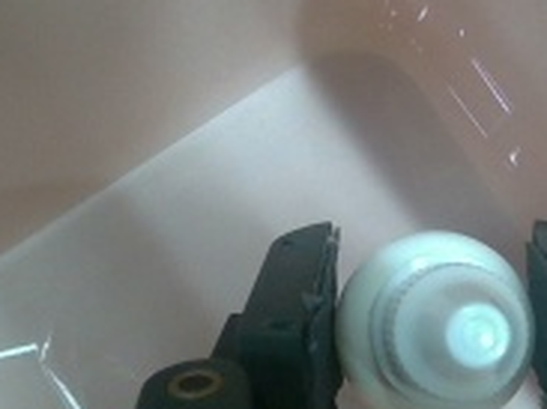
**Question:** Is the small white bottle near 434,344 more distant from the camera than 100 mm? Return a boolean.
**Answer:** false

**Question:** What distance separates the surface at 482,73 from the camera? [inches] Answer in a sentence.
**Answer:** The distance from the camera to the surface at 482,73 is 5.7 in.

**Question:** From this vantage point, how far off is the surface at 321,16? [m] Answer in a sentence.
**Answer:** Relative to the camera, the surface at 321,16 sits at a depth of 0.142 m.

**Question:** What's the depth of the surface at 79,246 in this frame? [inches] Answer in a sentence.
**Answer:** Seen from the camera, the surface at 79,246 lies at a depth of 6.0 in.

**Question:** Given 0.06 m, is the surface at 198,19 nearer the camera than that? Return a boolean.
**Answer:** false

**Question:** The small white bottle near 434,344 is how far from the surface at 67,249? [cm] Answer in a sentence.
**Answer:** A straight line from the surface at 67,249 to the small white bottle near 434,344 would be 10.1 cm long.

